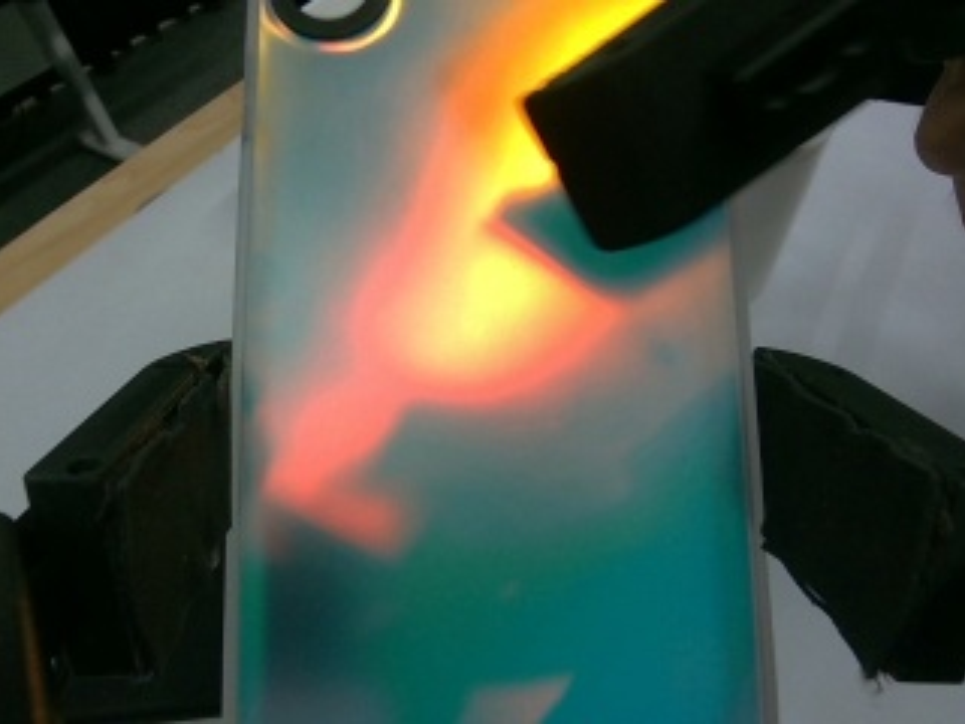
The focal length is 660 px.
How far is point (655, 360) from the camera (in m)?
0.087
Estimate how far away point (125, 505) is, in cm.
6.2
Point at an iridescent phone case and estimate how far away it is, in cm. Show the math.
Position in the image: (496, 538)
Edge pixels: (236, 362), (740, 362)
Apparent span = 740 - 236 = 504 px
Real span: about 6.6 cm
Distance from the camera = focal length * real span / apparent span = 660 * 6.6 / 504 = 8.6 cm
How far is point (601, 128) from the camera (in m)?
0.079
